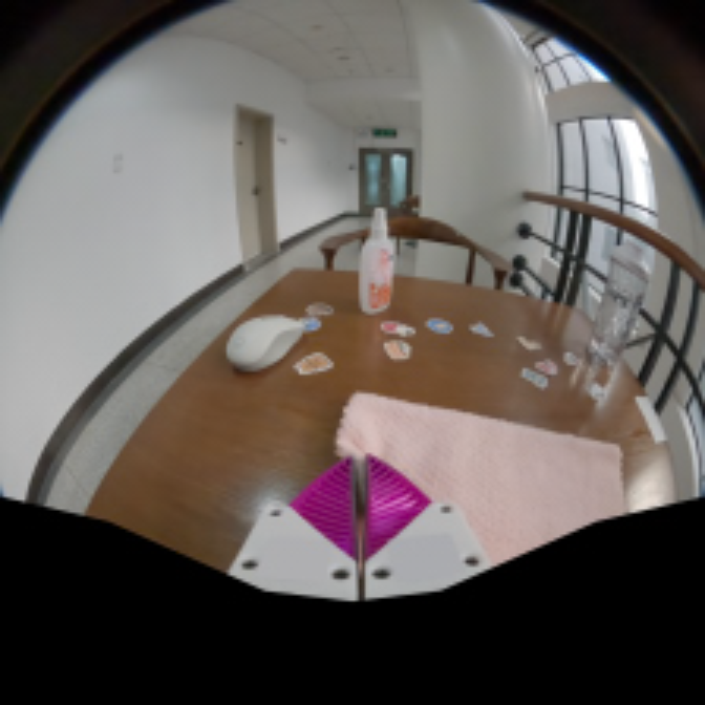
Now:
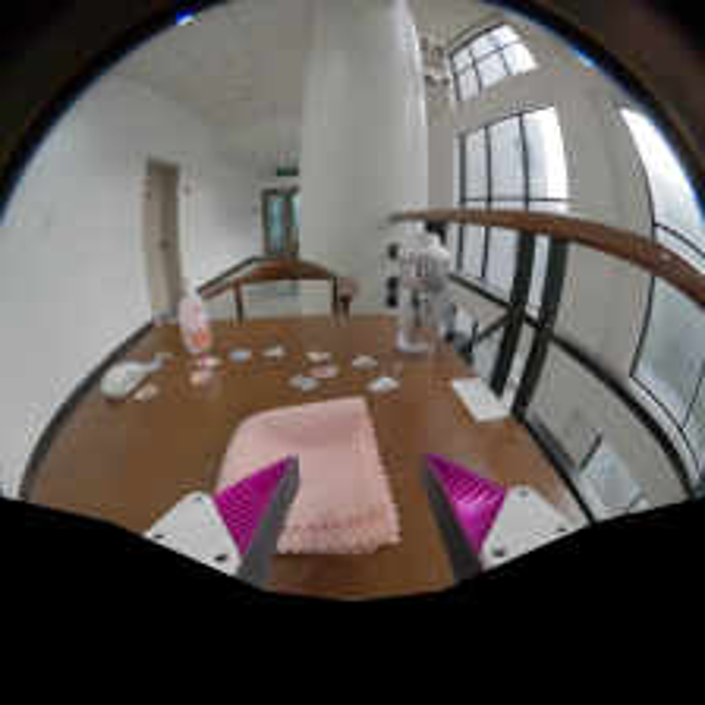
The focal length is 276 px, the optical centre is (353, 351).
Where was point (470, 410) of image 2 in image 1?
[651, 432]
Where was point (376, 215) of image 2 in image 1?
[508, 189]
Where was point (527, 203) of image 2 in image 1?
[621, 205]
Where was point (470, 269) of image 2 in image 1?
hidden
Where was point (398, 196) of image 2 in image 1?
[528, 175]
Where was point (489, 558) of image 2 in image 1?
on the gripper
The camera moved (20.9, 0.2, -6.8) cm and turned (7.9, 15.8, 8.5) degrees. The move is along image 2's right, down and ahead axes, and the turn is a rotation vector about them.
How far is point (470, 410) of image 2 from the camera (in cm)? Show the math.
Match in image 1: (651, 432)
Lens distortion: too large to triangulate
Depth by eye ~ 33.2 cm
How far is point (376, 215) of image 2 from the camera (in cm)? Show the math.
Match in image 1: (508, 189)
Lens distortion: too large to triangulate
Depth by eye ~ 133.7 cm
